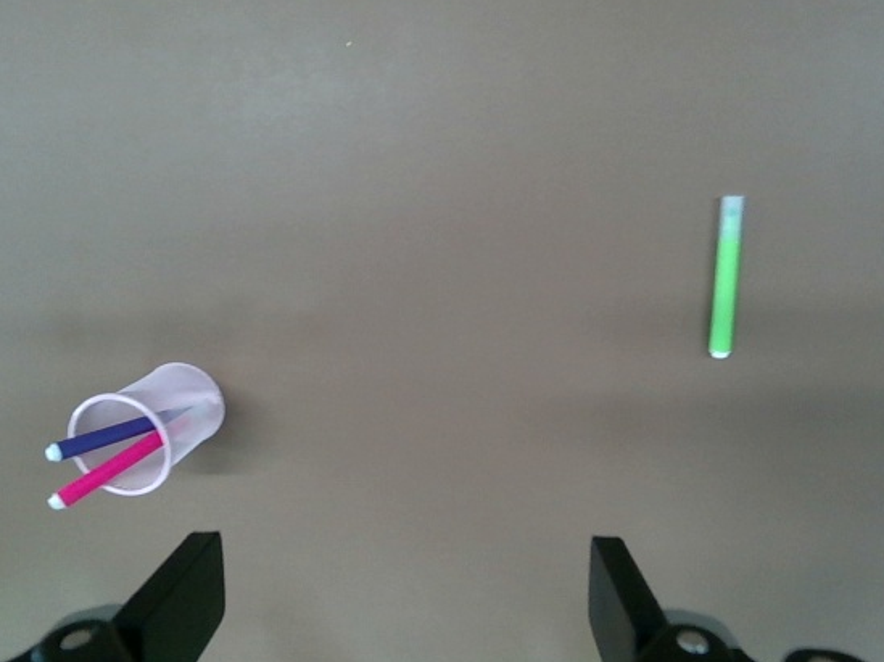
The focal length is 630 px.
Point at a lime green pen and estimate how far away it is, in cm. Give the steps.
Location: (731, 206)
Edge pixels: (719, 358), (733, 194)
Apparent size = √((733 − 719)² + (358 − 194)²) = 165 px
True size ≈ 13.3 cm
Depth = focal length × true size ÷ apparent size = 630 × 13.3 ÷ 165 = 50.8 cm
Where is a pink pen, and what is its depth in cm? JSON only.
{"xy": [131, 456], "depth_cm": 51.7}
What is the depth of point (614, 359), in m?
0.54
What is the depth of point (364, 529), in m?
0.61
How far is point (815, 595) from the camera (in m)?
0.56
